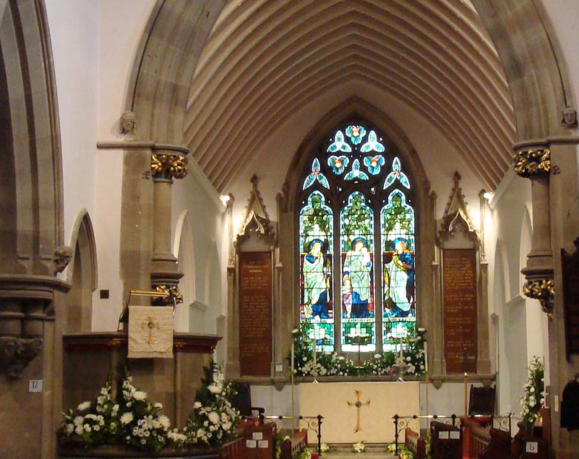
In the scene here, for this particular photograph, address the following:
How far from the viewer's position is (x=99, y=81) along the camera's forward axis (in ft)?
36.8

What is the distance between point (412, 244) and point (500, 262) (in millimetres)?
2511

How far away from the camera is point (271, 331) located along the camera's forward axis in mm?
19598

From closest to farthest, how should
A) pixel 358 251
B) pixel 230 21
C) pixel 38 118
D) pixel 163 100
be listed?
1. pixel 38 118
2. pixel 163 100
3. pixel 230 21
4. pixel 358 251

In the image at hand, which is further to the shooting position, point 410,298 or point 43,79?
point 410,298

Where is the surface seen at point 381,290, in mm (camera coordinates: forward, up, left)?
(20160, -1090, -1648)

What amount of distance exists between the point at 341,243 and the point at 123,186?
9835 mm

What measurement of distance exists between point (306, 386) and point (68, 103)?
894cm

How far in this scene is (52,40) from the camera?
9770 millimetres

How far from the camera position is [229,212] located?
65.0ft

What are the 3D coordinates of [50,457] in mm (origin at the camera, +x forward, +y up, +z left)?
(9230, -1840, 1923)

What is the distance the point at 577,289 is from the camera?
1025 cm

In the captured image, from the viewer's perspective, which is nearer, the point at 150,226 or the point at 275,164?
the point at 150,226

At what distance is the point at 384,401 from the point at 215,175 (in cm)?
449

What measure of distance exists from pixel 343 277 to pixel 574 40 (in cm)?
1002

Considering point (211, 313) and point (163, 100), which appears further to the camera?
point (211, 313)

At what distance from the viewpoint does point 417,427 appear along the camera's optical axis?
1813cm

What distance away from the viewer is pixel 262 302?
19710mm

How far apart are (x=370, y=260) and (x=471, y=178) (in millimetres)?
2418

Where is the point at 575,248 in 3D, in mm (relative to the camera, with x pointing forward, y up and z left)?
(10357, -176, -2658)

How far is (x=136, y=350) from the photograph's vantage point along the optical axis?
899 cm

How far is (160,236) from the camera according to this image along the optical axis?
36.0ft

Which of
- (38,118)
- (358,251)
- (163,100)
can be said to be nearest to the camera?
(38,118)
